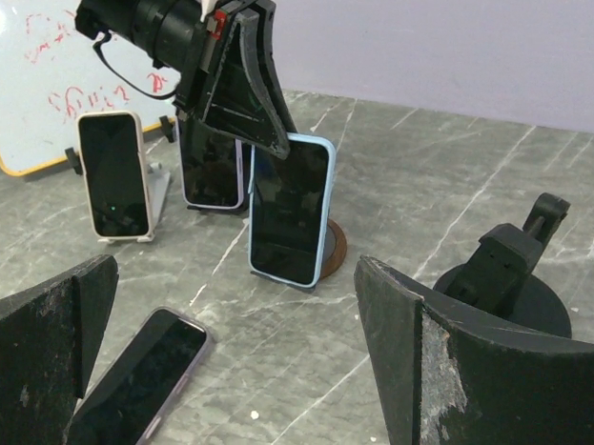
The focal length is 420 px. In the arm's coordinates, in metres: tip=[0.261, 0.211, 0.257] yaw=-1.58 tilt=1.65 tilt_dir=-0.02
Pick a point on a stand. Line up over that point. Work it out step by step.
Stand: pixel (494, 284)
Going straight down, the gripper lands: below the image
Error right in the image ≈ 0.135 m
Error up in the image ≈ 0.052 m
Image right, in the arm's axes = (cos(yaw), sin(yaw)) = (cos(-1.58), sin(-1.58)) = (-0.009, -1.000)
Image up, in the arm's axes = (-sin(yaw), cos(yaw)) = (1.000, -0.009)
Move = error right × image right + error up × image up = 0.135 × (-0.009, -1.000) + 0.052 × (1.000, -0.009) = (0.051, -0.135) m
New position = tip + move = (0.261, 0.211) + (0.051, -0.135) = (0.312, 0.076) m
Distance to move = √(0.051² + (-0.135)²) = 0.144 m
Lined up before moving (within 0.02 m)? 0.144 ≥ 0.02, so no
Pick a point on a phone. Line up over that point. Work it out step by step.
Phone: pixel (120, 412)
Going straight down, the gripper lands: below the image
Error right in the image ≈ -0.152 m
Error up in the image ≈ 0.040 m
Image right, in the arm's axes = (cos(yaw), sin(yaw)) = (cos(-1.58), sin(-1.58)) = (-0.009, -1.000)
Image up, in the arm's axes = (-sin(yaw), cos(yaw)) = (1.000, -0.009)
Move = error right × image right + error up × image up = -0.152 × (-0.009, -1.000) + 0.040 × (1.000, -0.009) = (0.041, 0.152) m
New position = tip + move = (0.261, 0.211) + (0.041, 0.152) = (0.302, 0.363) m
Distance to move = √(0.041² + 0.152²) = 0.157 m
Lined up before moving (within 0.02 m)? 0.157 ≥ 0.02, so no
